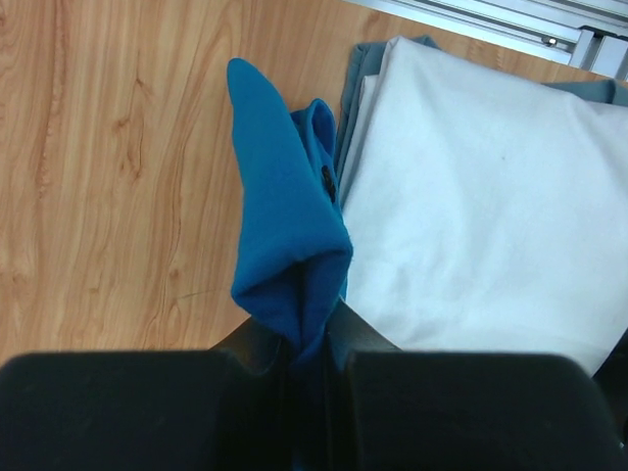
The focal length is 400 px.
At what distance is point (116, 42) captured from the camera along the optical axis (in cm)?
32.5

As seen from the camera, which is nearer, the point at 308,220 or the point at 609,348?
the point at 308,220

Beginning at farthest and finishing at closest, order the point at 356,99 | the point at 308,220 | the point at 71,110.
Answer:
the point at 71,110
the point at 356,99
the point at 308,220

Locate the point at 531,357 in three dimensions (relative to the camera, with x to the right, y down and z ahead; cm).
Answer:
(1.9, 1.0, 3.4)

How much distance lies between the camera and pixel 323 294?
0.10m

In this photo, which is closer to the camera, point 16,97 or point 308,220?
point 308,220

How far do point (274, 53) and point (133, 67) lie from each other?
0.396ft

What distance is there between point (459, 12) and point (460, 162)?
13.3 centimetres

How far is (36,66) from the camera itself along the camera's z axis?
33.4 centimetres

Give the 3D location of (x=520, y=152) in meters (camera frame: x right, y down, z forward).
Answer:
(0.147, -0.059, 0.281)

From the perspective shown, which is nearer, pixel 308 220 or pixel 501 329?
pixel 308 220

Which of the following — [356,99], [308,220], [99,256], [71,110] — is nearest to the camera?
[308,220]

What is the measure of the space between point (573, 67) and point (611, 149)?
0.08 meters

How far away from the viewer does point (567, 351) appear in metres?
0.32

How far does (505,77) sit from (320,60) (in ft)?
0.46

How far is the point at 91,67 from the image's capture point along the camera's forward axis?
13.04 inches

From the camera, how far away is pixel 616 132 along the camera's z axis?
0.27 m

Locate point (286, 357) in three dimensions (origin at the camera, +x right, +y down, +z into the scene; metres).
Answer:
(-0.005, 0.024, 0.077)

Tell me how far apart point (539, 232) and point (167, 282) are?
1.052 ft

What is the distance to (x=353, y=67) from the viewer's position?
31.0 cm

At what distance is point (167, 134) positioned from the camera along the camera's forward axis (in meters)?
0.34

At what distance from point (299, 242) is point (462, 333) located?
0.899 feet

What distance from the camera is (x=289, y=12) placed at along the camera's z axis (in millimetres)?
311
